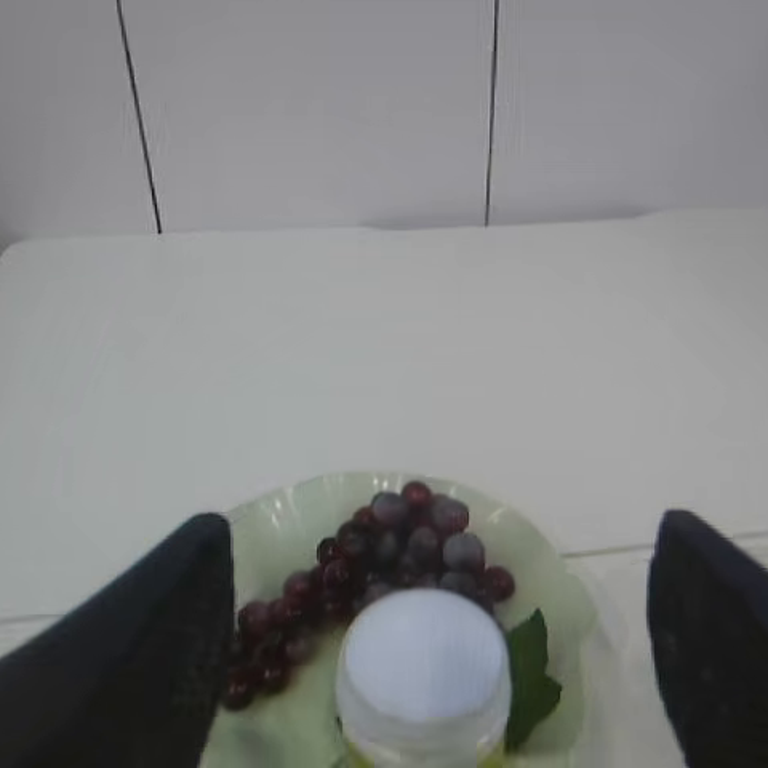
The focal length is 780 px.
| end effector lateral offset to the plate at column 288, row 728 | Left 69 mm |
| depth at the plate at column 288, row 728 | 378 mm |
